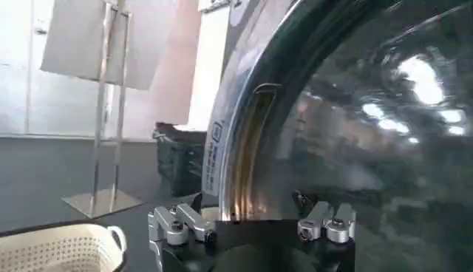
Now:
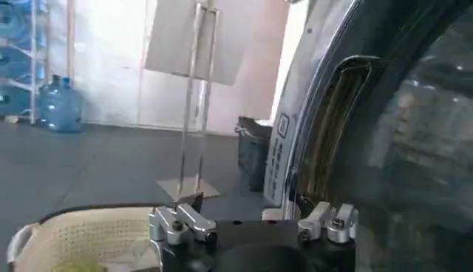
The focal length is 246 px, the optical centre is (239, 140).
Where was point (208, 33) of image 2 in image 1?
[120, 36]
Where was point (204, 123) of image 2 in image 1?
[118, 130]
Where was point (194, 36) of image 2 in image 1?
[104, 38]
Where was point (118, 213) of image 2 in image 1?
[21, 239]
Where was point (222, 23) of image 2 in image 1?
[135, 27]
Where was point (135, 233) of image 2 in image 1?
[46, 257]
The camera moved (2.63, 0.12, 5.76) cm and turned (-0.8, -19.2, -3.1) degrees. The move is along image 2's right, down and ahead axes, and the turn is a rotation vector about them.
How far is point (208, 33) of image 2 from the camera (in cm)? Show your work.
Same point in image 1: (120, 36)
Lens distortion: small
Without the rotation = (120, 36) rotated by (0.8, 19.2, 3.1) degrees = (215, 38)
Disparity in x = 215 - 208 = 7 px, too small to triangulate
Estimated depth ≈ 134.7 cm
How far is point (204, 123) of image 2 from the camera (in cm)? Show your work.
Same point in image 1: (118, 130)
Lens distortion: small
Without the rotation = (118, 130) rotated by (0.8, 19.2, 3.1) degrees = (209, 124)
Disparity in x = 209 - 204 = 5 px, too small to triangulate
Estimated depth ≈ 144.0 cm
